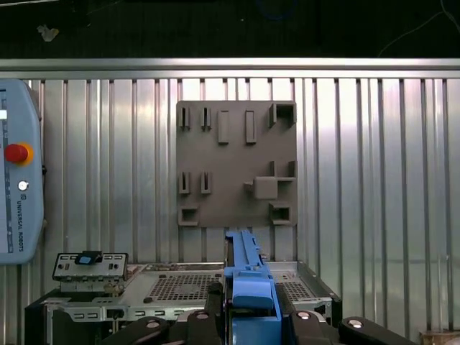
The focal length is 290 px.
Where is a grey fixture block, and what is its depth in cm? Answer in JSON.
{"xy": [237, 146], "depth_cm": 48.5}
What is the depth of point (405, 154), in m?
0.509
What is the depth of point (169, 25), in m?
1.320
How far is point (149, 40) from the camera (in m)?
1.316
